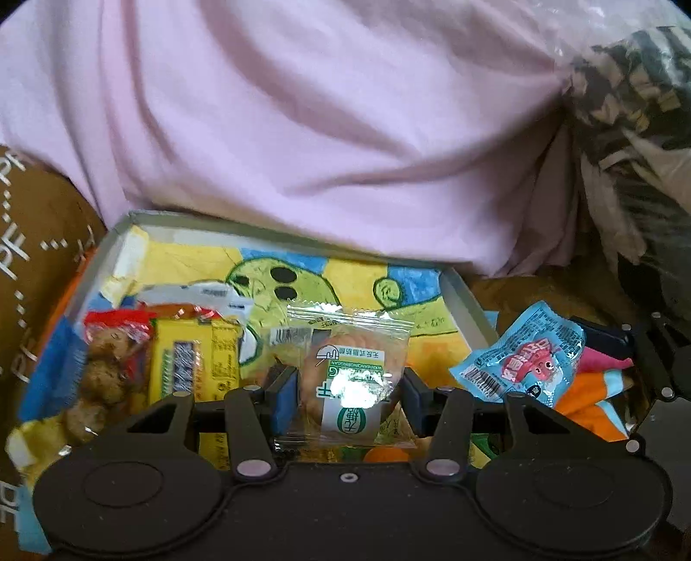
> What is the distance between the camera and the striped cover @ (591, 414)?
(A) 1.9 inches
(B) 8.8 inches
(C) 4.1 inches
B
> what is distance of pixel (235, 131) to the camera
(A) 9.3 inches
(B) 5.3 inches
A
> Please report the distance between the lens and pixel (274, 503).
(A) 2.0 inches
(B) 5.0 inches
(C) 8.1 inches
(D) 3.2 inches
A
> farther from camera: the shallow box @ (464, 298) or pixel (160, 242)?
(A) the shallow box @ (464, 298)
(B) pixel (160, 242)
A
> what is distance between the striped cover @ (591, 414) and the shallow box @ (464, 298)
(A) 14.8 inches
(B) 7.2 inches
B
> When you look at this photo, can you tell me which of the two, pixel (370, 470) or pixel (152, 74), is positioned farther away from the camera that took it?
(A) pixel (152, 74)
(B) pixel (370, 470)
A
> Pixel (480, 181) and pixel (264, 32): which is further from the camera?
(A) pixel (480, 181)
(B) pixel (264, 32)
A
